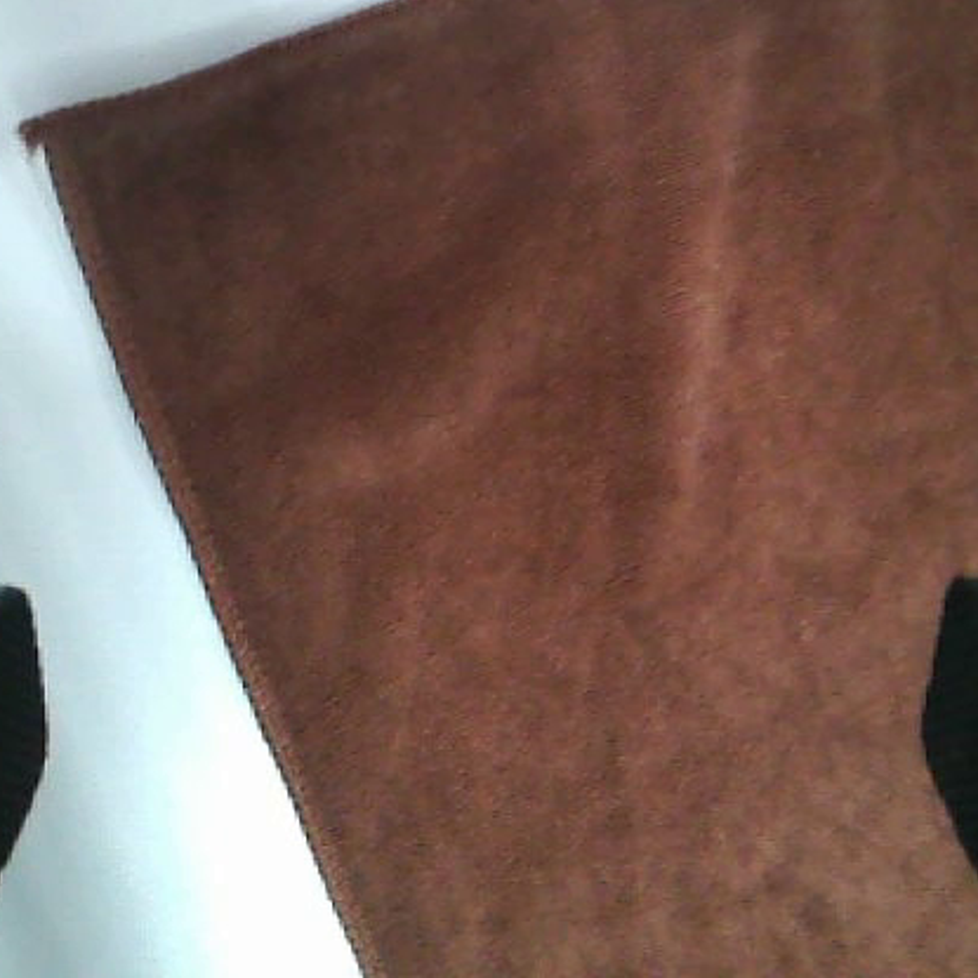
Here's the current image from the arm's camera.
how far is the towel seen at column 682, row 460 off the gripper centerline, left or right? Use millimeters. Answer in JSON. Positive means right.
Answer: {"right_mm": 45}
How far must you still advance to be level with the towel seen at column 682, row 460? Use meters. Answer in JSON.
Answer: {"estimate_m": 0.133}
